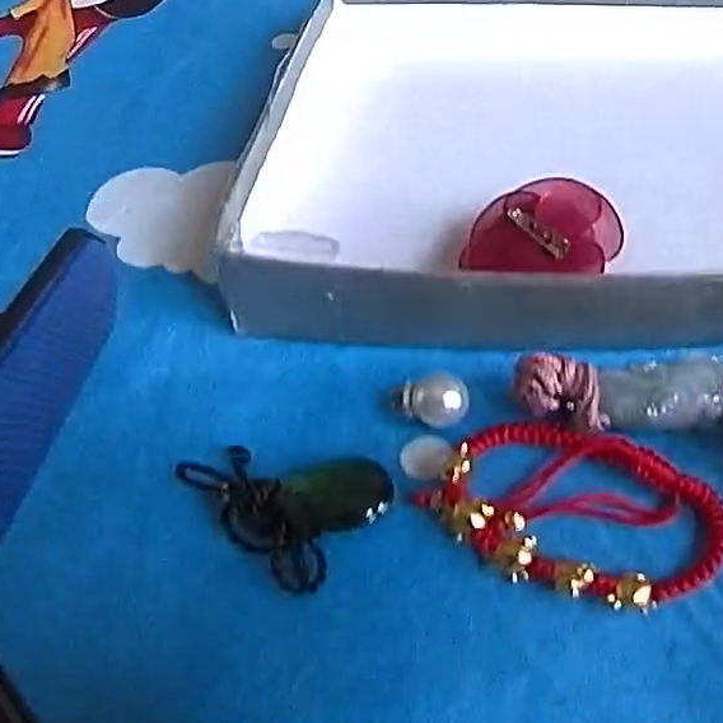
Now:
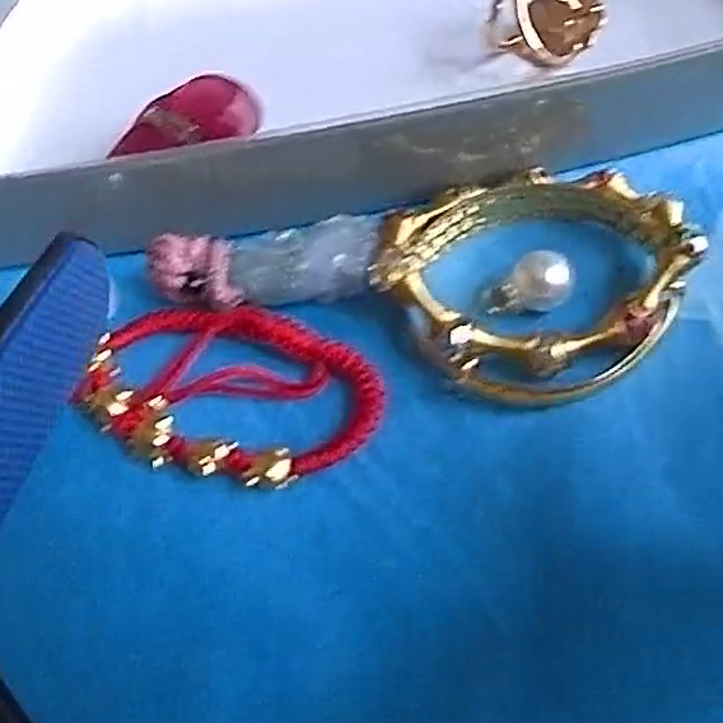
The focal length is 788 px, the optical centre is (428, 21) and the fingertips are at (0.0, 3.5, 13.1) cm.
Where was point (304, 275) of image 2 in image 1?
[669, 410]
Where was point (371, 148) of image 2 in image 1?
out of view
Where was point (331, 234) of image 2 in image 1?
[694, 373]
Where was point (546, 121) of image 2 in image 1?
out of view
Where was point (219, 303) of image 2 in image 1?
[590, 428]
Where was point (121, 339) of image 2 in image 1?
[476, 447]
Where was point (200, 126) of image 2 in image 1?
[570, 241]
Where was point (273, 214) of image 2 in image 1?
[628, 338]
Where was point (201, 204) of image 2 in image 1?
[563, 320]
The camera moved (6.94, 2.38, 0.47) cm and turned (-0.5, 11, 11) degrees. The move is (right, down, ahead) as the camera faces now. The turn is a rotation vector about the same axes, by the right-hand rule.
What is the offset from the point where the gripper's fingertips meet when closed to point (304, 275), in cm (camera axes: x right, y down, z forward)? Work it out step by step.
Same point in image 1: (669, 410)
Lens distortion: too large to triangulate
Depth ≈ 17.0 cm
Right of the camera ≈ -2.8 cm
Down from the camera ≈ 5.8 cm
Offset = (right, down, depth) - fingertips = (-2.8, 5.8, 17.0) - (0.0, 3.5, 13.1) = (-2.8, 2.3, 3.9) cm
Between the fingers? no
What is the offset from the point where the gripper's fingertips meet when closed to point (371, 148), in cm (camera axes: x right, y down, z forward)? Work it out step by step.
Same point in image 1: out of view, so can't triangulate
Depth ≈ 18.7 cm
Right of the camera = (x - centre x) * depth / focal length = (371 - 428) * 18.7 / 788 = -1.4 cm
Down from the camera = (y - centre y) * depth / focal length = (148 - 21) * 18.7 / 788 = 3.0 cm
Offset = (right, down, depth) - fingertips = (-1.4, 3.0, 18.7) - (0.0, 3.5, 13.1) = (-1.4, -0.5, 5.6) cm
Between the fingers? no
